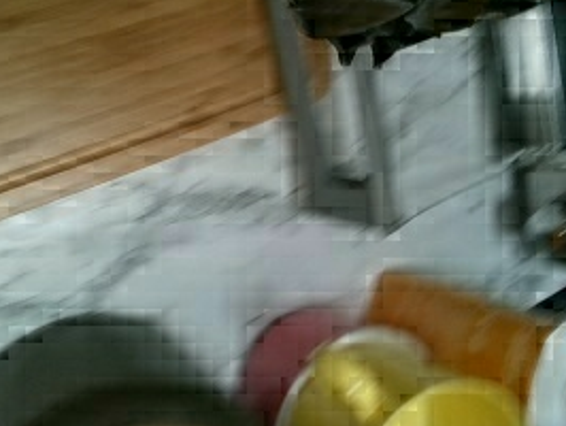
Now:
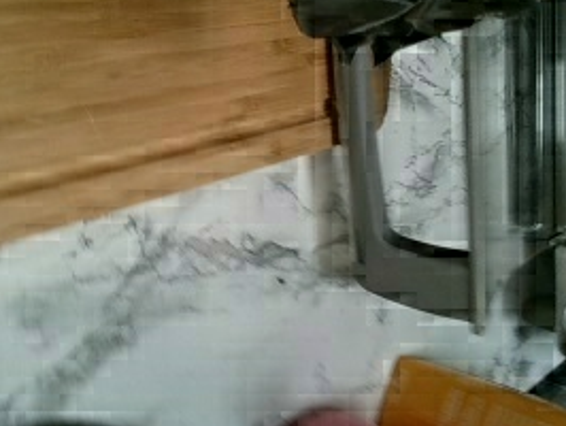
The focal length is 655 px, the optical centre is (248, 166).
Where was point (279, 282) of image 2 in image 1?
[260, 219]
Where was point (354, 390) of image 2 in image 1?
[336, 295]
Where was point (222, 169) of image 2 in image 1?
[190, 144]
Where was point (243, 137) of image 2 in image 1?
[204, 121]
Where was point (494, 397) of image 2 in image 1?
[434, 293]
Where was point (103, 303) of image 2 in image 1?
[122, 239]
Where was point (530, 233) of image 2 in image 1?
[507, 166]
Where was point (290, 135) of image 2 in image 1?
[243, 115]
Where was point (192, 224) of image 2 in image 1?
[184, 183]
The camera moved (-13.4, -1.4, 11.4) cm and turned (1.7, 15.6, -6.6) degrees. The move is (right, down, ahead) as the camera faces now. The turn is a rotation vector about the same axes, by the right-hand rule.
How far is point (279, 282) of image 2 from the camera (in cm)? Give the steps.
Same point in image 1: (260, 219)
Lens distortion: small
Corrected for the turn = (260, 219) rotated by (-1.7, -15.6, 6.6) degrees = (70, 231)
Disparity in x = 70 - 279 = -209 px
Pixels from centre = 70 - 248 = -178 px
Depth = (focal length * move right - pixels from centre * move ahead) / disparity = (655 * (-13.4) - (-178) * 11.4) / (-209) = (-8777 - (-2029.2)) / (-209) = -6747.8 / (-209) = 32.3 cm
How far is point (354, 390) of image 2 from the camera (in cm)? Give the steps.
Same point in image 1: (336, 295)
Lens distortion: small
Corrected for the turn = (336, 295) rotated by (-1.7, -15.6, 6.6) degrees = (140, 315)
Disparity in x = 140 - 354 = -214 px
Pixels from centre = 140 - 248 = -108 px
Depth = (focal length * move right - pixels from centre * move ahead) / disparity = (655 * (-13.4) - (-108) * 11.4) / (-214) = (-8777 - (-1231.2)) / (-214) = -7545.8 / (-214) = 35.3 cm
